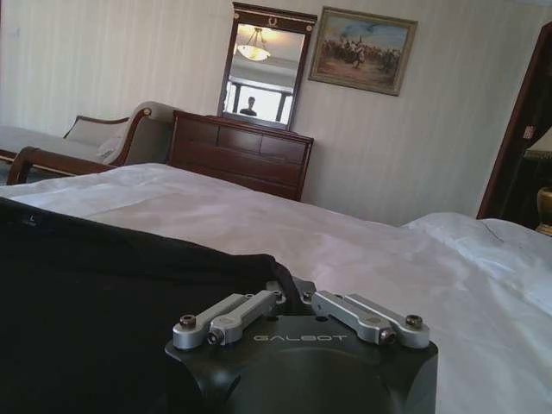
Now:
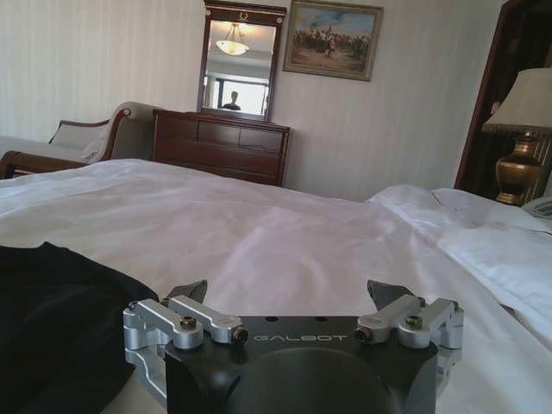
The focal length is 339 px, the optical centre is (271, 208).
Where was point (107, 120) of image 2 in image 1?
[125, 118]
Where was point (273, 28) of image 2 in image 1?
[302, 36]
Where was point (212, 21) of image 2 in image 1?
[240, 25]
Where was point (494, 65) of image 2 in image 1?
[531, 87]
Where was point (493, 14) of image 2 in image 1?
[533, 35]
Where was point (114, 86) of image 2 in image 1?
[134, 84]
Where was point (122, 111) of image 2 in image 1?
[142, 111]
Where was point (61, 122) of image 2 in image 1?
[78, 118]
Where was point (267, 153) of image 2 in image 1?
[288, 164]
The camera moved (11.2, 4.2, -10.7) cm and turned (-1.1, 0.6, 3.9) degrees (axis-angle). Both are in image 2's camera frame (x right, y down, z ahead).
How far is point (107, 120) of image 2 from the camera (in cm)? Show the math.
Match in image 1: (125, 118)
Lens distortion: small
Without the rotation = (125, 118) rotated by (1.1, -0.6, -3.9) degrees = (114, 121)
Shift in x = 114 − 107 = 7 px, too small to triangulate
Estimated depth ≈ 333.8 cm
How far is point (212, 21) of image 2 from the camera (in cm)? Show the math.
Match in image 1: (240, 25)
Lens distortion: small
Without the rotation = (240, 25) rotated by (1.1, -0.6, -3.9) degrees = (223, 19)
Shift in x = 223 − 212 = 11 px
Pixels from centre = 223 − 271 = -48 px
Depth = (focal length × move right − pixels from centre × move ahead) ÷ shift = (339 × 11.2 − (-48) × (-10.7)) ÷ 11 = (3796.8 − 513.6) ÷ 11 = 3283.2 ÷ 11 = 298.5 cm
